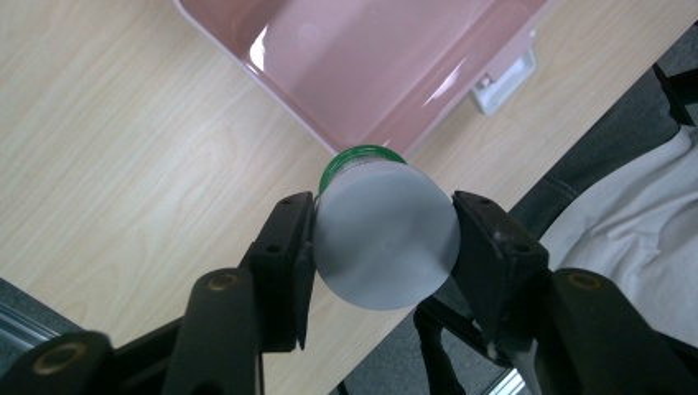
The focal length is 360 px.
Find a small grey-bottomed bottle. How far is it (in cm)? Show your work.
Position in the image: (387, 239)
Endpoints: (316, 221), (460, 236)
Size in the image = √((460 − 316)² + (236 − 221)²) = 145 px
Physical size ≈ 3.9 cm
Distance from the camera = focal length × physical size ÷ size in the image = 360 × 3.9 ÷ 145 = 9.7 cm
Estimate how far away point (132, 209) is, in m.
0.316
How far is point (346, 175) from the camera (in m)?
0.094
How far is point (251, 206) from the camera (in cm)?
33.0
